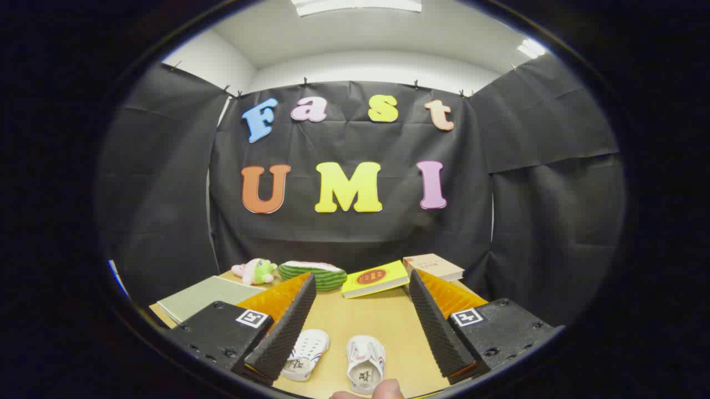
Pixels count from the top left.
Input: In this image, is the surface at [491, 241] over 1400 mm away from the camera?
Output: no
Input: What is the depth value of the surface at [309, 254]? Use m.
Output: approx. 0.961 m
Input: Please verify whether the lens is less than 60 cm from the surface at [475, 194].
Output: no
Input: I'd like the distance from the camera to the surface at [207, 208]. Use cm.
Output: approx. 91.0 cm
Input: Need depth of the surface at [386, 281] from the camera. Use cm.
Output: approx. 60.0 cm
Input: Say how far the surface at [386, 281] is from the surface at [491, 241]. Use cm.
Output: approx. 86.0 cm
